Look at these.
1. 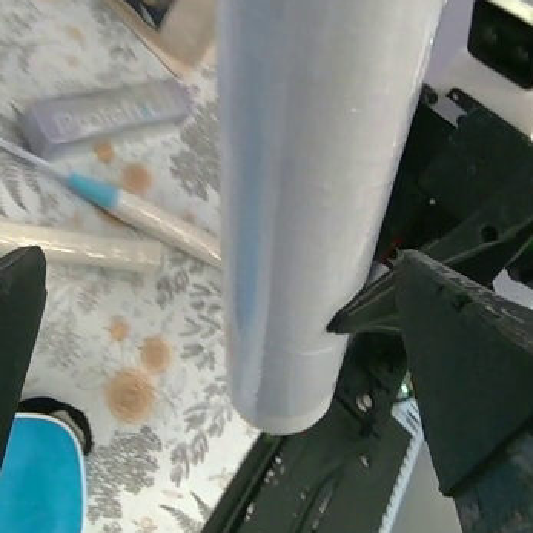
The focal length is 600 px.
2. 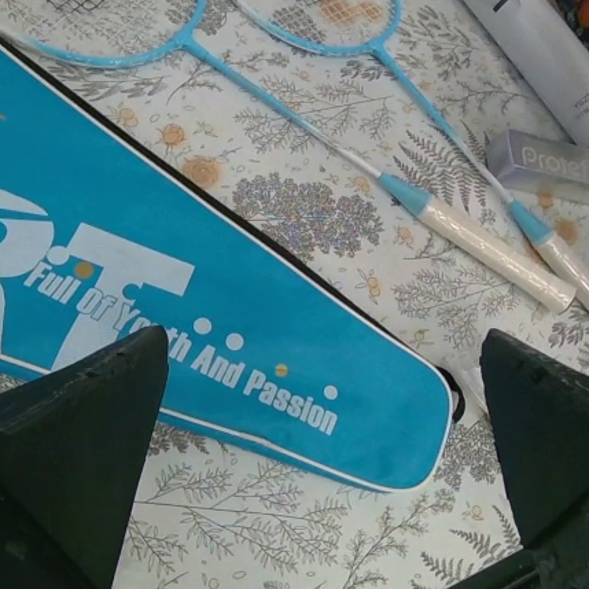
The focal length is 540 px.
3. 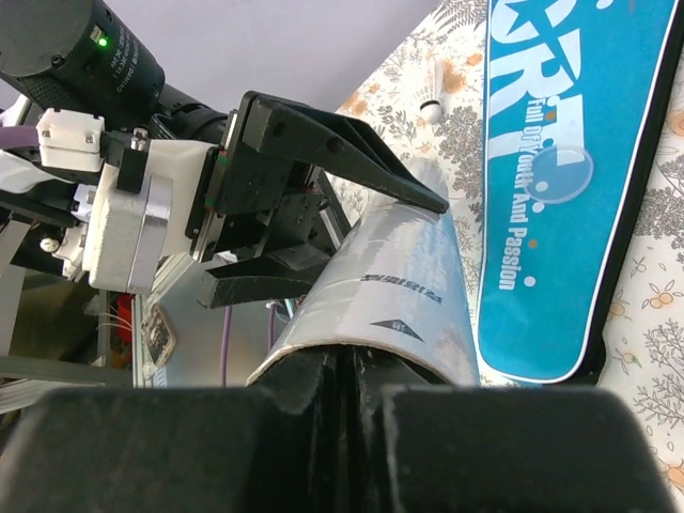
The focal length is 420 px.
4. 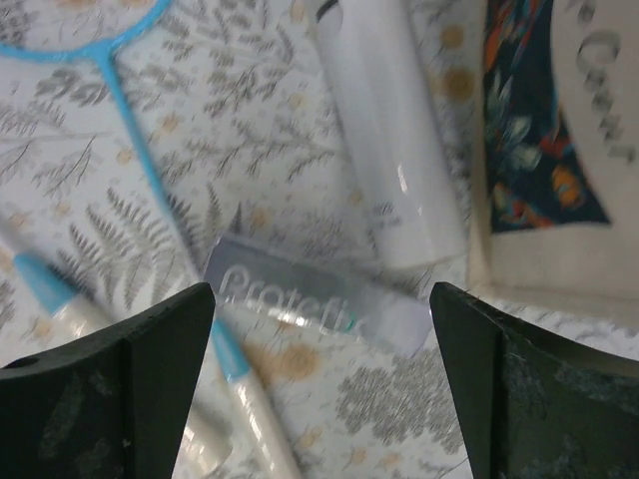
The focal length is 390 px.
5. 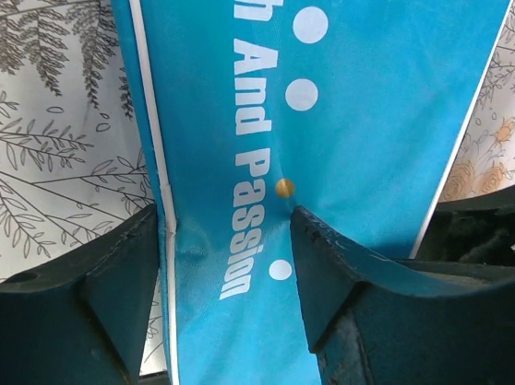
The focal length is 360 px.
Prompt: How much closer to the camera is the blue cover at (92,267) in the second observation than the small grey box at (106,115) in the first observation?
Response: 19.2 cm.

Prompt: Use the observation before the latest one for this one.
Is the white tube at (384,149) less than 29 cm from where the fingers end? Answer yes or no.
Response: Yes.

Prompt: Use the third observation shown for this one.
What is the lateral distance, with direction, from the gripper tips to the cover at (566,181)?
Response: Right by 22.0 cm.

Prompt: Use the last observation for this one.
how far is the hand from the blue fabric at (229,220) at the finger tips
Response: 0.8 cm.

